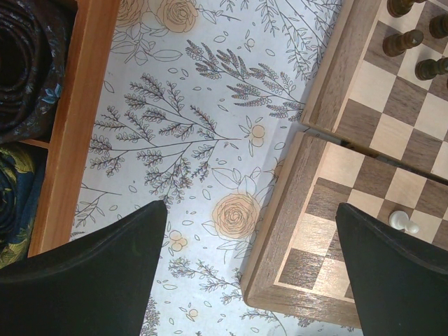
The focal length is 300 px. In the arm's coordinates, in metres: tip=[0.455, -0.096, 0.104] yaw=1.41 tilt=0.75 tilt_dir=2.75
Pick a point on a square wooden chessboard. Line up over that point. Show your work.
Square wooden chessboard: pixel (394, 113)
Where the gripper would land: (229, 176)
Offset right in the picture ~ 0.126 m
Offset up in the picture ~ 0.050 m
Picture right, in the arm's axes = (cos(yaw), sin(yaw)) = (cos(1.41), sin(1.41)) = (0.160, 0.987)
Picture up, in the arm's axes = (-sin(yaw), cos(yaw)) = (-0.987, 0.160)
Move = offset right * picture right + offset up * picture up = 0.126 * (0.160, 0.987) + 0.050 * (-0.987, 0.160) = (-0.029, 0.132) m
Target = tip + move = (0.455, -0.096) + (-0.029, 0.132) = (0.426, 0.036) m
Distance to move = sqrt((-0.029)**2 + 0.132**2) = 0.135 m
Lined up before the move (within 0.02 m)? 0.135 >= 0.02, so no
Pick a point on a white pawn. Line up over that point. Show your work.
White pawn: pixel (400, 222)
Where the gripper would land: (229, 176)
Offset right in the picture ~ 0.135 m
Offset up in the picture ~ -0.037 m
Picture right, in the arm's axes = (cos(yaw), sin(yaw)) = (cos(1.41), sin(1.41)) = (0.160, 0.987)
Picture up, in the arm's axes = (-sin(yaw), cos(yaw)) = (-0.987, 0.160)
Move = offset right * picture right + offset up * picture up = 0.135 * (0.160, 0.987) + (-0.037) * (-0.987, 0.160) = (0.058, 0.127) m
Target = tip + move = (0.455, -0.096) + (0.058, 0.127) = (0.513, 0.031) m
Distance to move = sqrt(0.058**2 + 0.127**2) = 0.140 m
Lined up before the move (within 0.02 m)? 0.140 >= 0.02, so no
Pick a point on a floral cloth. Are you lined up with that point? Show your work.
Floral cloth: pixel (13, 31)
Where the gripper would land: (229, 176)
Offset right in the picture ~ -0.127 m
Offset up in the picture ~ 0.094 m
Picture right, in the arm's axes = (cos(yaw), sin(yaw)) = (cos(1.41), sin(1.41)) = (0.160, 0.987)
Picture up, in the arm's axes = (-sin(yaw), cos(yaw)) = (-0.987, 0.160)
Move = offset right * picture right + offset up * picture up = -0.127 * (0.160, 0.987) + 0.094 * (-0.987, 0.160) = (-0.113, -0.110) m
Target = tip + move = (0.455, -0.096) + (-0.113, -0.110) = (0.342, -0.206) m
Distance to move = sqrt((-0.113)**2 + (-0.110)**2) = 0.158 m
Lined up (within 0.02 m)? 0.158 >= 0.02, so no
